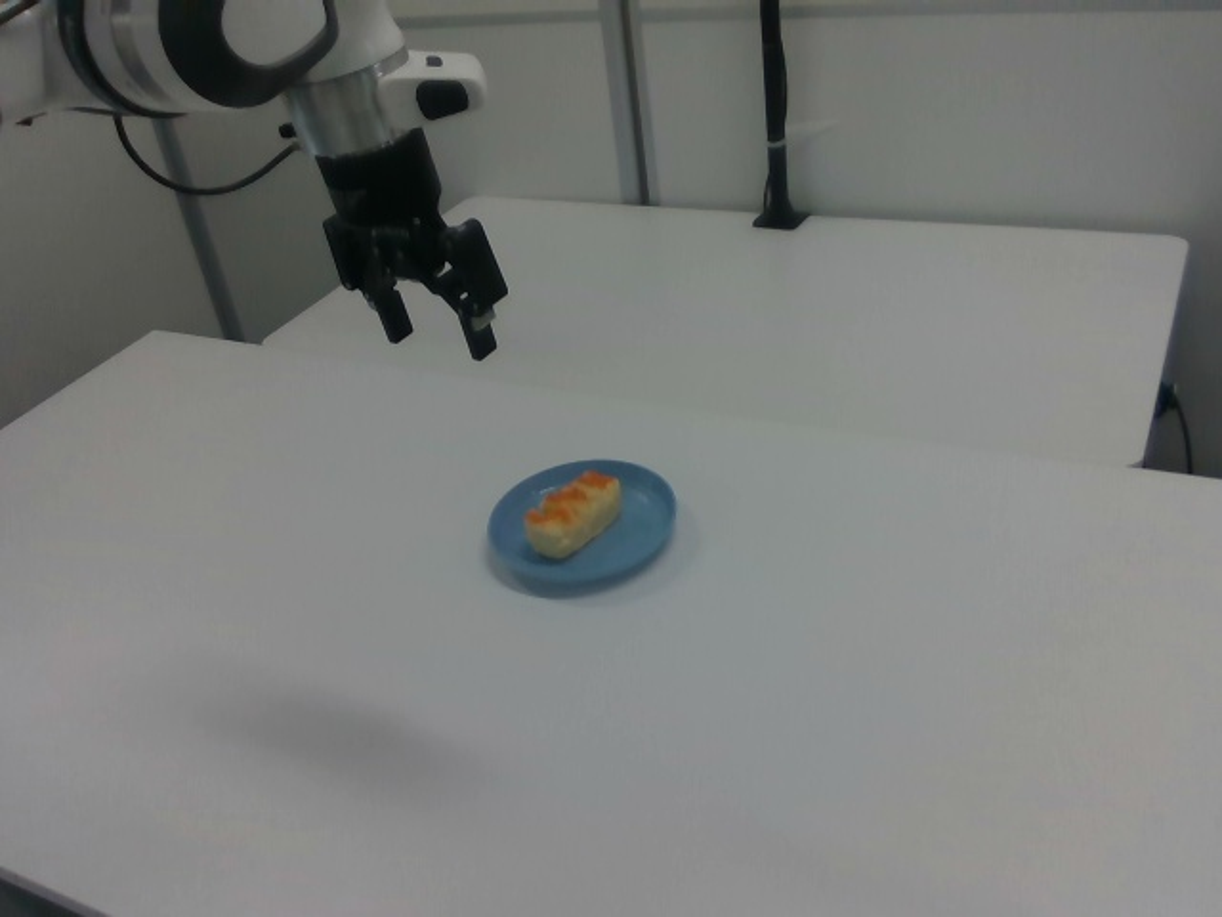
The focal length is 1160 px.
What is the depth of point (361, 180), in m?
0.767
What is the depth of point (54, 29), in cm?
67.8
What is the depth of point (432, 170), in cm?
79.6
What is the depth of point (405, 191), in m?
0.778
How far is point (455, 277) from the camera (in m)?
0.819
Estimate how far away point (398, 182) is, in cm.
77.3
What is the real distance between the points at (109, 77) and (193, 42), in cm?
7.9
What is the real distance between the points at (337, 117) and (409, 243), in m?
0.105
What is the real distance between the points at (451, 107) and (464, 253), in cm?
9.4
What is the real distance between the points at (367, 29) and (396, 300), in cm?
22.4
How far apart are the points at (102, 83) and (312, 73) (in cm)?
12.2
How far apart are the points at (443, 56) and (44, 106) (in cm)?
24.9
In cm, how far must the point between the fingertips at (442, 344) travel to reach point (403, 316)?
4.6
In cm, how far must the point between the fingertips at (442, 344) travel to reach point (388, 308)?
5.2
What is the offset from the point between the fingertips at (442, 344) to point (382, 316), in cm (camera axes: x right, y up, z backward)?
-4.6, 2.2, -0.6
